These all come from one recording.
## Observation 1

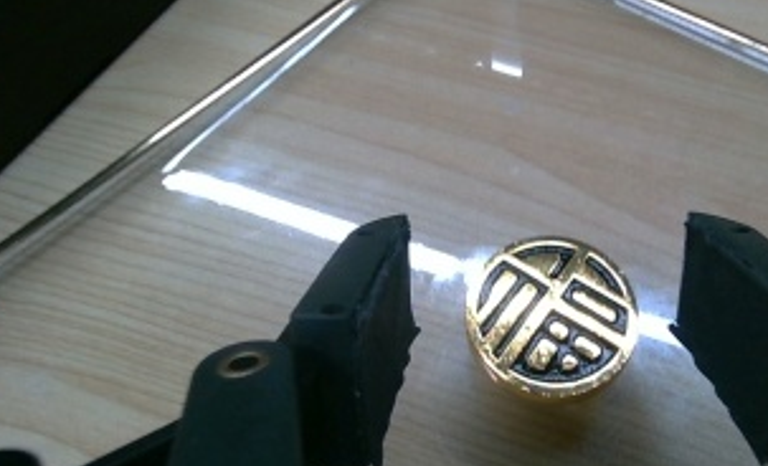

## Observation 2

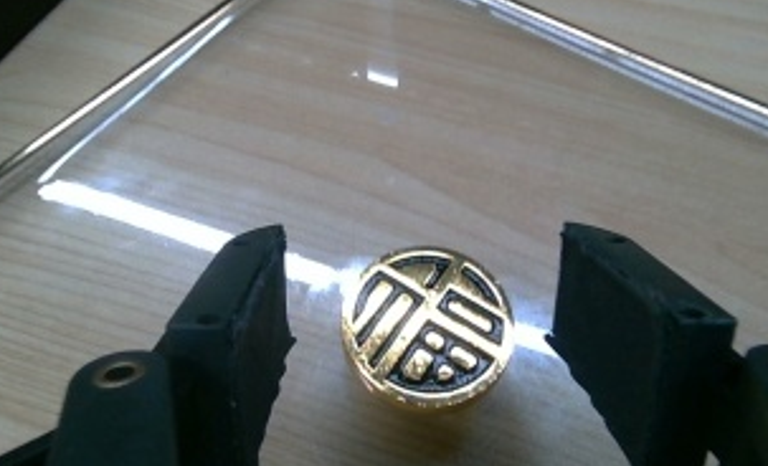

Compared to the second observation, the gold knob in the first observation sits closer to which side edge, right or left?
Right.

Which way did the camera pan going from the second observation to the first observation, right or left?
Left.

